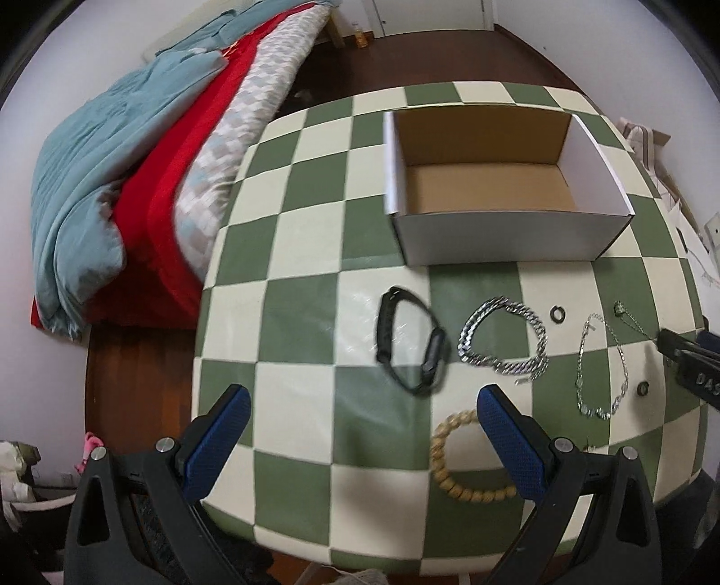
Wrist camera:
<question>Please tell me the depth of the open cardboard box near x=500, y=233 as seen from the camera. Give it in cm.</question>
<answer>15.9</answer>
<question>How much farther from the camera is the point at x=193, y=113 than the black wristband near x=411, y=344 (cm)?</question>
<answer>21.5</answer>
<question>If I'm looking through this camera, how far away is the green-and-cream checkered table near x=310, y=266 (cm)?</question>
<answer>24.2</answer>
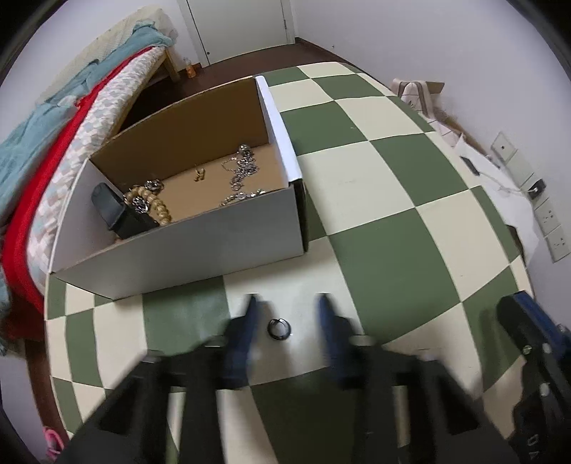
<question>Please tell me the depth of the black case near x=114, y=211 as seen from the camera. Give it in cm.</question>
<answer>12.0</answer>
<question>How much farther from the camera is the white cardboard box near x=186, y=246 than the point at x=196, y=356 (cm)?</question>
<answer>2.7</answer>
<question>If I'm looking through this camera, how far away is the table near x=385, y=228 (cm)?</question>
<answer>14.0</answer>
